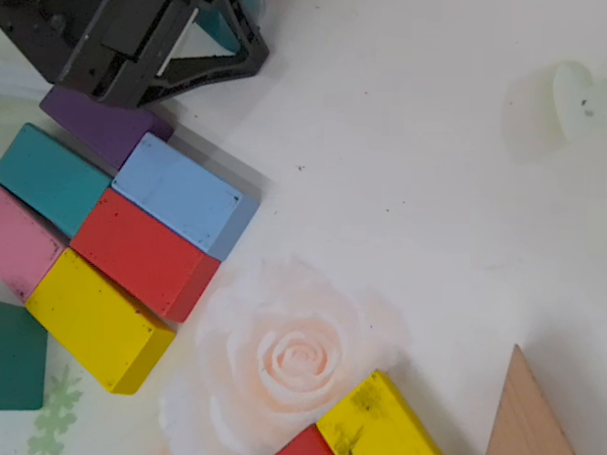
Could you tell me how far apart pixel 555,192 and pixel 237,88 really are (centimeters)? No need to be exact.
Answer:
Roughly 16 cm.
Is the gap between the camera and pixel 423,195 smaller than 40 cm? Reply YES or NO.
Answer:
YES.
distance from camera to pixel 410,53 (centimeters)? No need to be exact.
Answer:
Roughly 27 cm.
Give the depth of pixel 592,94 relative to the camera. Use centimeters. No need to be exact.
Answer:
Roughly 24 cm.
